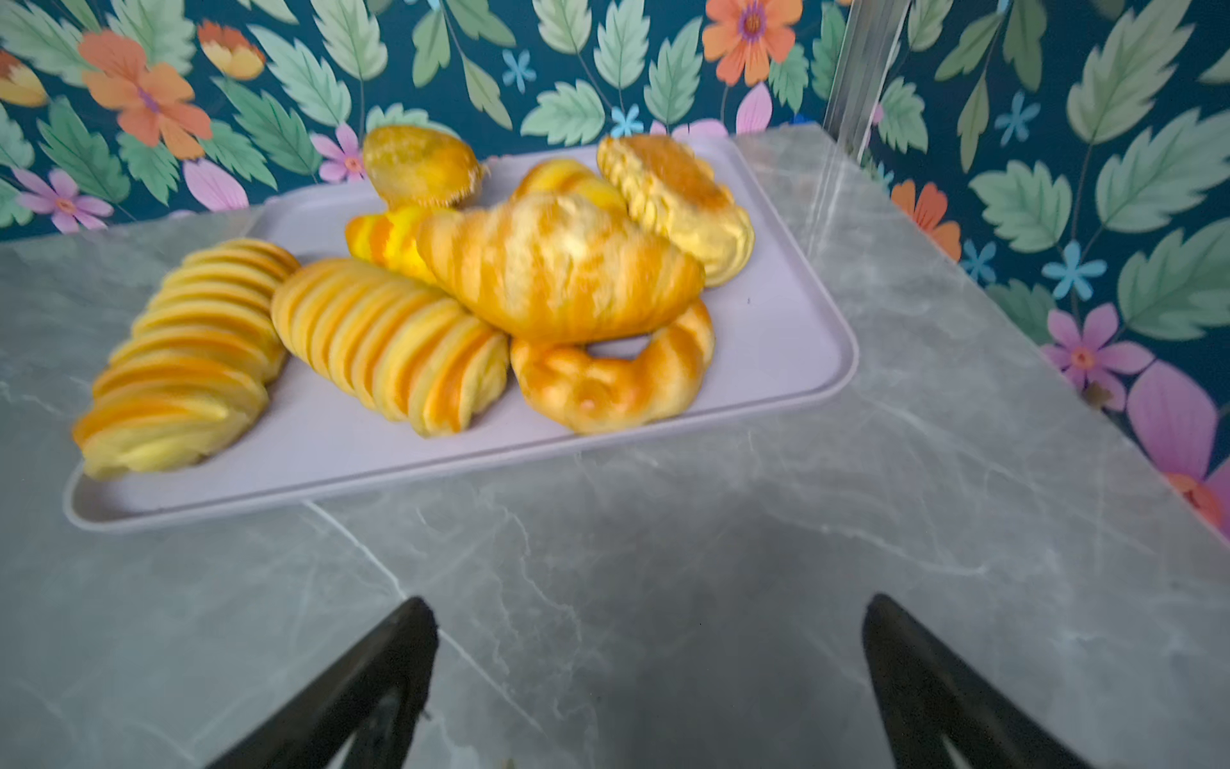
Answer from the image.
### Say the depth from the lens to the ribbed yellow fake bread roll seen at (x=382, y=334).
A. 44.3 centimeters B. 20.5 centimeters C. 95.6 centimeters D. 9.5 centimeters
B

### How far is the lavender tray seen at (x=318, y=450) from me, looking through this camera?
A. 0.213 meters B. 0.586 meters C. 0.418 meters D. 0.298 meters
A

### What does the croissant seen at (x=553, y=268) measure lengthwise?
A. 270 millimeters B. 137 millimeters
B

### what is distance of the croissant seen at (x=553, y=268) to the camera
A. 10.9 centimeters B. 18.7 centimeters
B

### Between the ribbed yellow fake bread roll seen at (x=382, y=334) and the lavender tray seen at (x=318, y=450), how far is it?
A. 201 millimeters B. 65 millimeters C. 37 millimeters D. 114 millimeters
B

